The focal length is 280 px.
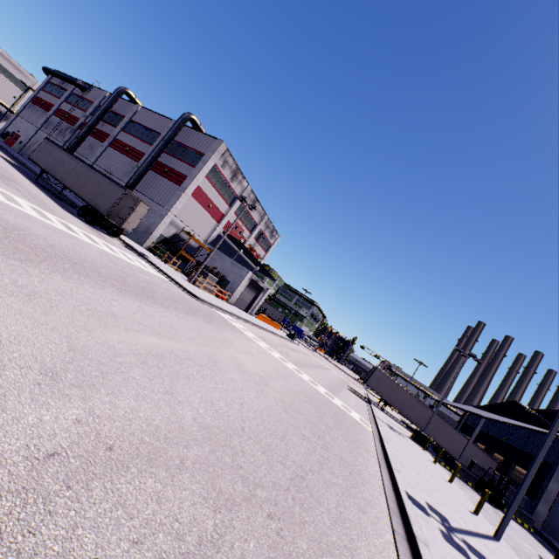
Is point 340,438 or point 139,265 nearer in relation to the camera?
point 340,438

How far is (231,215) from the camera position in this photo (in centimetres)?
3916

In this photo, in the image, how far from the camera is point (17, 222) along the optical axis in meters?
10.0

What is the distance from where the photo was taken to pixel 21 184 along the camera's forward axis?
1855cm

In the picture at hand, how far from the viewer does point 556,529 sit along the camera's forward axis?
72.9 ft

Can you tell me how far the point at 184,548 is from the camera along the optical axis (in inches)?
117

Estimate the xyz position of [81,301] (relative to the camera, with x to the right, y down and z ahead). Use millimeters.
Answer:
(-5110, 575, 7219)

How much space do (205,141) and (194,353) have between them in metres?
30.5

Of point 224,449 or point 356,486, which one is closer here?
point 224,449

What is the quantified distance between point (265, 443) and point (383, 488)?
16.9 ft

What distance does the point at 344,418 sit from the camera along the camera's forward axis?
15539mm

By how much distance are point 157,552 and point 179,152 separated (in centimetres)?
3714

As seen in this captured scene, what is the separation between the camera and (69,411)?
12.1ft

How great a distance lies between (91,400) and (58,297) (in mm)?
3706

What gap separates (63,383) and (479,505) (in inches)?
696

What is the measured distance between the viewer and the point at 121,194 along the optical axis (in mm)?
21859

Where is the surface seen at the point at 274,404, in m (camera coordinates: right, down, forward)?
(-0.17, 4.34, 9.67)

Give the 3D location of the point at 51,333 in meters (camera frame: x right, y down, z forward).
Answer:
(-4.13, 0.97, 5.05)

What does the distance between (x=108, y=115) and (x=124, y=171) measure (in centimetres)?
1196

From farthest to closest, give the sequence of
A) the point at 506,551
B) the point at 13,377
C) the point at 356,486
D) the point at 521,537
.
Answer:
1. the point at 521,537
2. the point at 506,551
3. the point at 356,486
4. the point at 13,377

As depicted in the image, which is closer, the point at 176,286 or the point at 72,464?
the point at 72,464

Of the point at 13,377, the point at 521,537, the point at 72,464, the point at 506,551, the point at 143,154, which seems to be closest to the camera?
the point at 72,464

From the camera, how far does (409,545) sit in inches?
245
